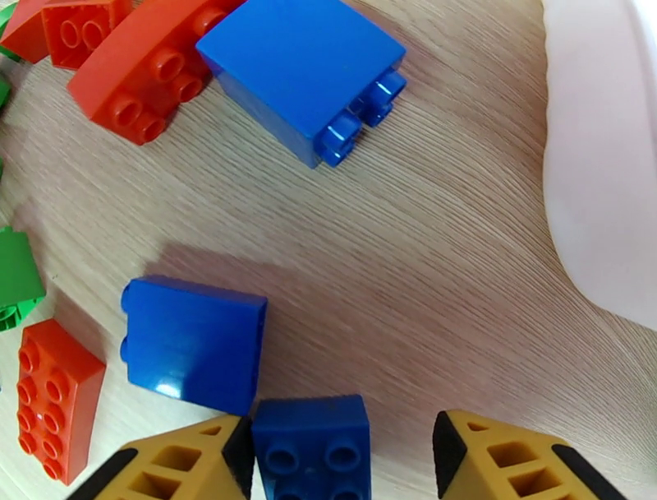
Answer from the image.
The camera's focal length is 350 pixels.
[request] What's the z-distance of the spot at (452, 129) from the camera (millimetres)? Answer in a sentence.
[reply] In this image, the depth of the spot at (452, 129) is roughly 98 mm.
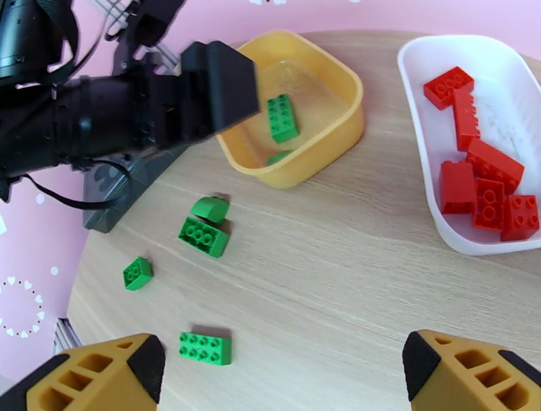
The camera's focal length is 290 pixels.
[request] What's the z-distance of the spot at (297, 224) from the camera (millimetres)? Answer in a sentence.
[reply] In this image, the depth of the spot at (297, 224) is roughly 307 mm.
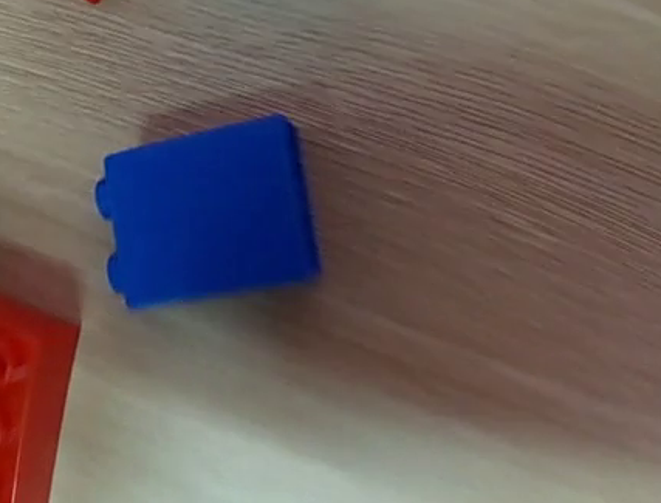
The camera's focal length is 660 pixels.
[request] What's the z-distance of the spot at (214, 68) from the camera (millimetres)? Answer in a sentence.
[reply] In this image, the depth of the spot at (214, 68) is roughly 137 mm.
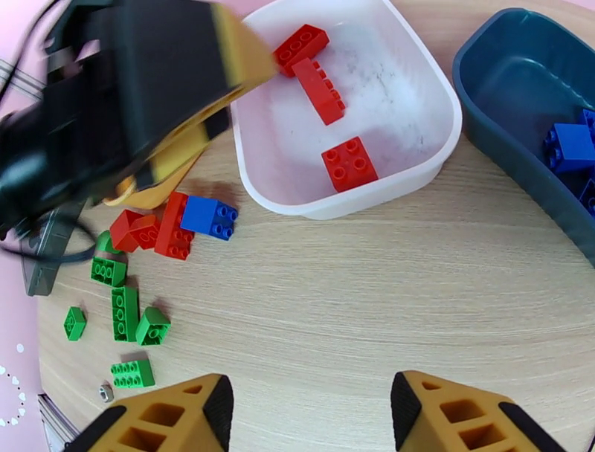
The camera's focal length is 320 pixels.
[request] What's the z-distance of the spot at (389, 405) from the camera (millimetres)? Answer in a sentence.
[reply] In this image, the depth of the spot at (389, 405) is roughly 209 mm.
